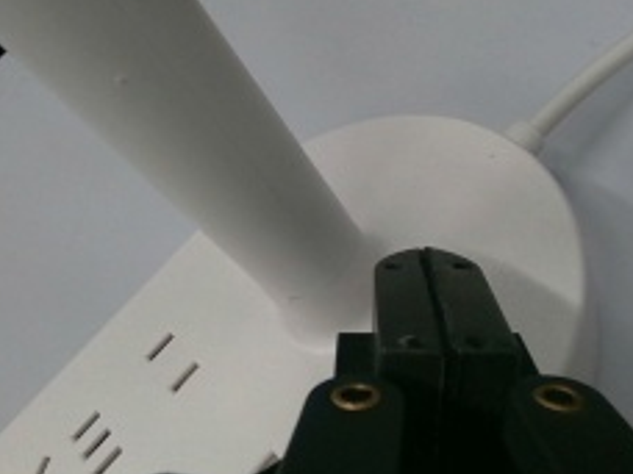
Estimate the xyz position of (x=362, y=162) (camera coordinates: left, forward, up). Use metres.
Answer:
(-0.012, 0.148, 0.018)

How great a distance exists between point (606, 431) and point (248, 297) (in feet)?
0.306

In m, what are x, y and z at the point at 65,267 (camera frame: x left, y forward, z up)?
(0.094, 0.234, -0.012)

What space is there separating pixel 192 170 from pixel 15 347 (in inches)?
6.56

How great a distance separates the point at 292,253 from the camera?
106 mm

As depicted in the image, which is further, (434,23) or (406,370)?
(434,23)

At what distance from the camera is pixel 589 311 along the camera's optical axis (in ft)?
0.353

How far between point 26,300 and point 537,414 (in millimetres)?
216

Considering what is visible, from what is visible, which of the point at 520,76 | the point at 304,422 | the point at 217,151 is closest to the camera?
the point at 304,422

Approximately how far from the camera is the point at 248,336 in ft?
0.440

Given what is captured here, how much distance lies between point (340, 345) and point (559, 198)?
6.0cm

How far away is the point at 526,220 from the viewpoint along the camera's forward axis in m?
0.119

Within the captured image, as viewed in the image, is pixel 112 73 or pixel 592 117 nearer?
pixel 112 73

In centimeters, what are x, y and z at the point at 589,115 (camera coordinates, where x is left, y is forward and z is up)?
(-7.6, 16.3, 3.4)

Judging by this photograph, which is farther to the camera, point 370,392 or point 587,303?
point 587,303

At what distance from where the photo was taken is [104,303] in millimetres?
212

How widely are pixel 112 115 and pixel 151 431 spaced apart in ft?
0.257

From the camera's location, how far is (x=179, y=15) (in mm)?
76

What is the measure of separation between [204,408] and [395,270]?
6.0 cm

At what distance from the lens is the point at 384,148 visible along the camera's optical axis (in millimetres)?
148

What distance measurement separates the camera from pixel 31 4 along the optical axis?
2.69 inches

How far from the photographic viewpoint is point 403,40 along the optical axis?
8.58 inches

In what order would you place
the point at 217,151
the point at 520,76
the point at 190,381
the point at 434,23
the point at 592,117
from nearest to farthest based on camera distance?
the point at 217,151, the point at 190,381, the point at 592,117, the point at 520,76, the point at 434,23
